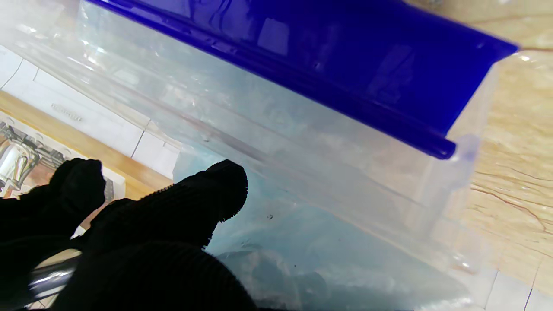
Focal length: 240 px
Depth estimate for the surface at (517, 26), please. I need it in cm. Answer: About 6.4 cm
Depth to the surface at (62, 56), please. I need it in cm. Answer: About 48.6 cm
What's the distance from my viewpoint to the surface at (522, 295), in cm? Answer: About 34.3 cm
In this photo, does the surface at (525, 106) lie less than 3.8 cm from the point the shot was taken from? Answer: Nope
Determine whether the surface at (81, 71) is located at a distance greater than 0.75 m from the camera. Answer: Nope
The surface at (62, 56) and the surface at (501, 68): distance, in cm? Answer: About 68.3 cm
